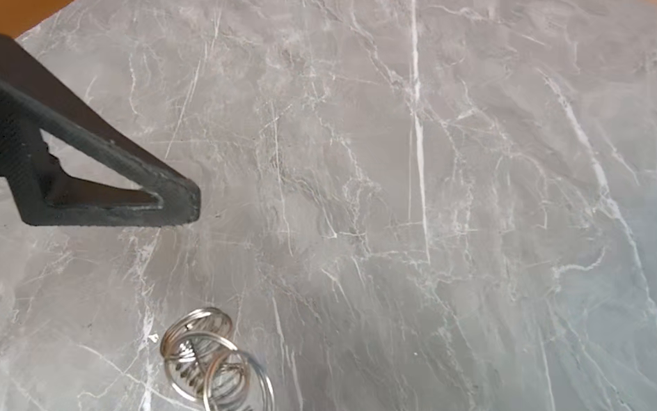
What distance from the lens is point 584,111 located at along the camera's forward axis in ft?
1.379

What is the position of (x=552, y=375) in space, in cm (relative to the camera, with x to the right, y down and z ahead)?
(13.6, 10.1, 30.6)

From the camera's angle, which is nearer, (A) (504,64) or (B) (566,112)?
(B) (566,112)

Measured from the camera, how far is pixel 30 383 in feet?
0.991

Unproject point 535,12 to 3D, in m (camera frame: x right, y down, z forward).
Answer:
(0.186, -0.164, 0.487)

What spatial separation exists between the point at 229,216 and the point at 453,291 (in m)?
0.177

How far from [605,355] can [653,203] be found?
0.120 m

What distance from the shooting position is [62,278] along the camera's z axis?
0.347 metres

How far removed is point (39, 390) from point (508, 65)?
45.6 cm

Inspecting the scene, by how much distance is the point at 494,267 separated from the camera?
0.347m

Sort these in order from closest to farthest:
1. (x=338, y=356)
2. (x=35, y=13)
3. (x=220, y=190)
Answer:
(x=338, y=356)
(x=220, y=190)
(x=35, y=13)

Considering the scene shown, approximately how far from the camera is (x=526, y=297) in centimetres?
33.5

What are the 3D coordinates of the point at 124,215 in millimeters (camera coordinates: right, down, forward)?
(-73, 4, 158)

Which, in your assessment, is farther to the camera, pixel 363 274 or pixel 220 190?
pixel 220 190

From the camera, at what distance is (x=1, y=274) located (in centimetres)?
34.9

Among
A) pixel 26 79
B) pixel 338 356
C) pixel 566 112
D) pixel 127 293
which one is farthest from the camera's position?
pixel 566 112

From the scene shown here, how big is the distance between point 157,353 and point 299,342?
0.335 ft

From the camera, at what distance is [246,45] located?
483 mm

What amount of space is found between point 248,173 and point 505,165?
0.204m

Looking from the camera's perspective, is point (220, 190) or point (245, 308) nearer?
point (245, 308)

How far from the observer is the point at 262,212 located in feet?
1.233

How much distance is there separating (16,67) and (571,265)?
0.343 metres

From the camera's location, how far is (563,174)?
38.8cm
